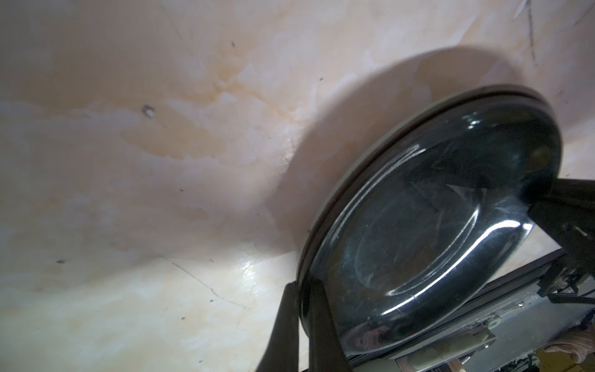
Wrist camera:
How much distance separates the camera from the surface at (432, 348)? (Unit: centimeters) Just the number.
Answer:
23.6
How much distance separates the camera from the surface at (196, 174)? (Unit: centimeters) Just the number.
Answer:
7.6
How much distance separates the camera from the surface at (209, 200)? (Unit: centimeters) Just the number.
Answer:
8.3
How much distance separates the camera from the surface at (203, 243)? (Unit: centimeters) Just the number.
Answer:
9.2
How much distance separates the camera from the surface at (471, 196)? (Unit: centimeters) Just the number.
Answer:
11.0
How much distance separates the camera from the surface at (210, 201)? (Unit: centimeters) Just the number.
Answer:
8.3
